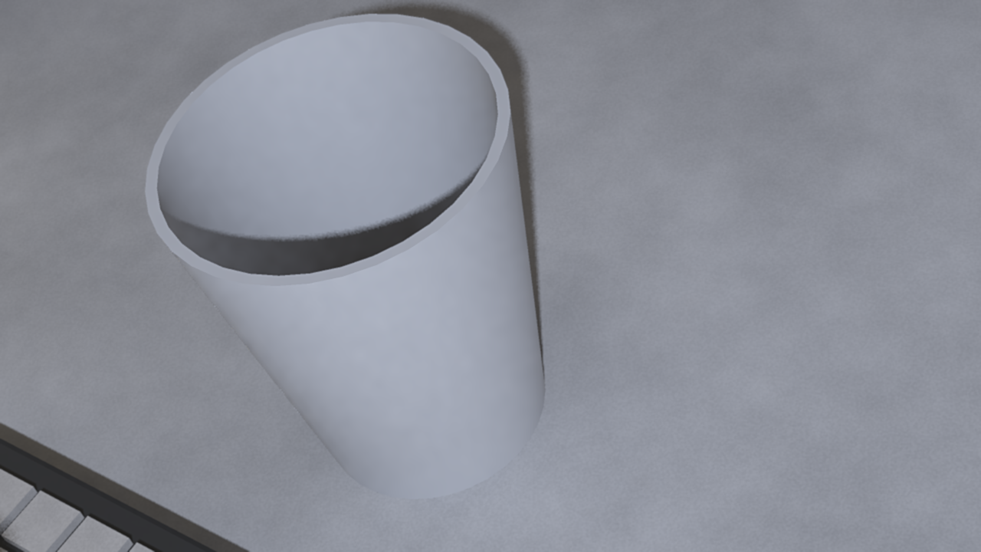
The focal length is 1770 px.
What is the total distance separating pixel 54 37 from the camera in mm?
654

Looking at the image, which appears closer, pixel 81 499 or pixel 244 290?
pixel 244 290

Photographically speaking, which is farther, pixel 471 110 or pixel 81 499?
pixel 81 499

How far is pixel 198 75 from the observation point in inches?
24.40

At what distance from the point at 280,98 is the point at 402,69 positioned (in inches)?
1.30

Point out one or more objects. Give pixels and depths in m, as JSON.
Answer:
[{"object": "cup", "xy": [349, 188], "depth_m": 0.482}]

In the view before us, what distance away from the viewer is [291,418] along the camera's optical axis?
507mm

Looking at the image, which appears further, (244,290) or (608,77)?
(608,77)

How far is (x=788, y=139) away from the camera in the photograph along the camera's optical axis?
0.535m

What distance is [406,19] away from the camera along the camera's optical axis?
444mm

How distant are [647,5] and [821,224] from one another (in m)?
0.118

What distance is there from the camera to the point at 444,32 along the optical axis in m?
0.438

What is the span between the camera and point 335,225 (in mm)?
487

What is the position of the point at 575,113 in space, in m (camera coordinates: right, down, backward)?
(0.027, -0.052, -0.563)

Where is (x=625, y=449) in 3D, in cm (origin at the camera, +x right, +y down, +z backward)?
(3.6, 4.6, -47.3)

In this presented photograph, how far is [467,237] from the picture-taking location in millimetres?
403

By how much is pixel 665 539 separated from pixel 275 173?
14.0 centimetres

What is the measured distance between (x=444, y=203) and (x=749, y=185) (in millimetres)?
100
